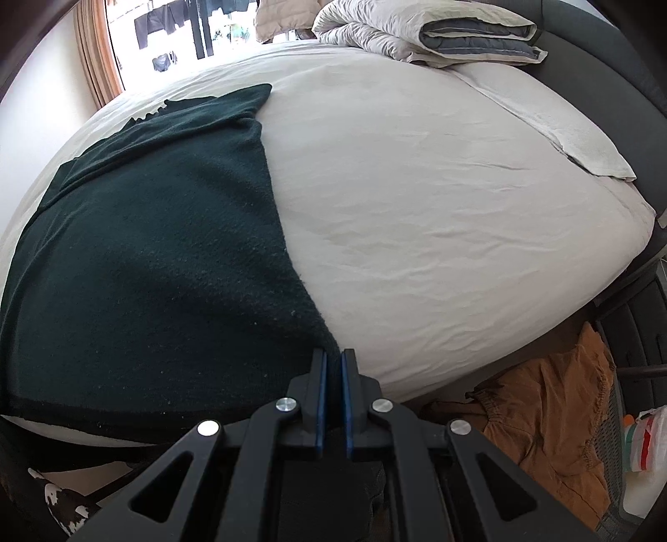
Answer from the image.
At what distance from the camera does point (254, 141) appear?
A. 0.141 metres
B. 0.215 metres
B.

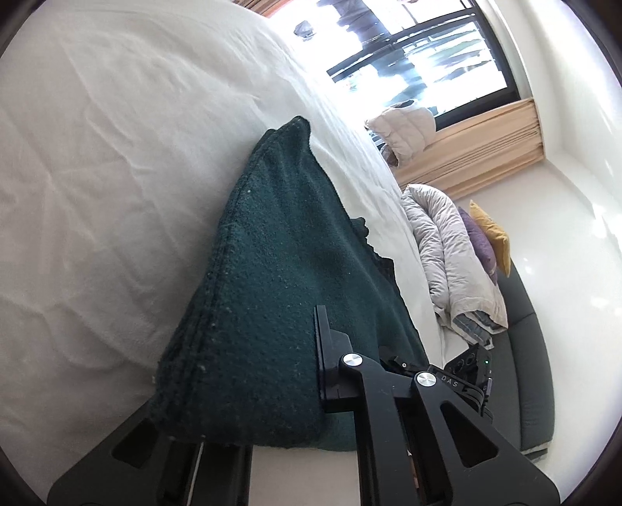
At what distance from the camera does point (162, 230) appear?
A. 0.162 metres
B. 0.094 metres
B.

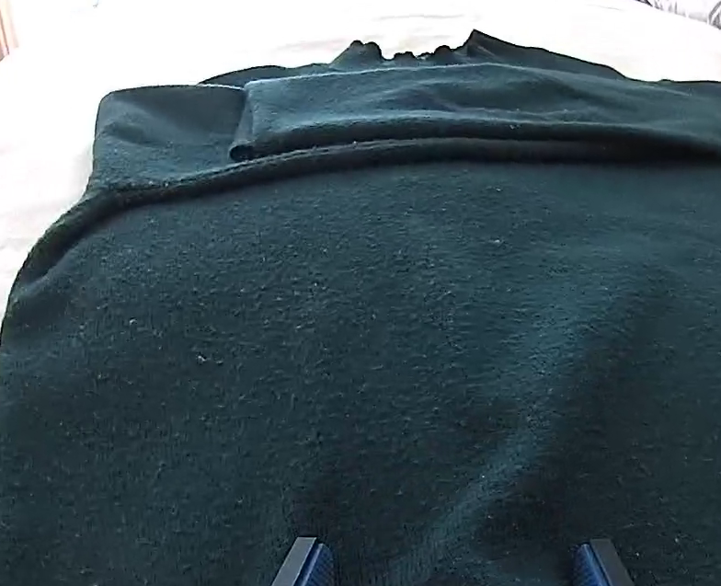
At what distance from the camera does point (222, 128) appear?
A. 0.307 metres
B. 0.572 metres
A.

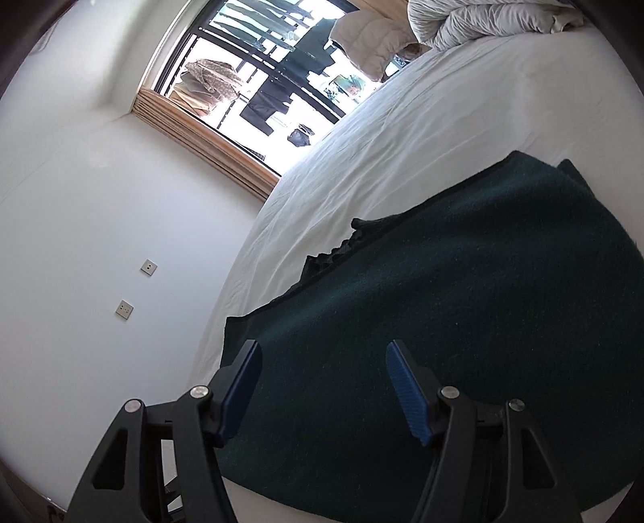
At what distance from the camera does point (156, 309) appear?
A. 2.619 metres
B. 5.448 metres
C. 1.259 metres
C.

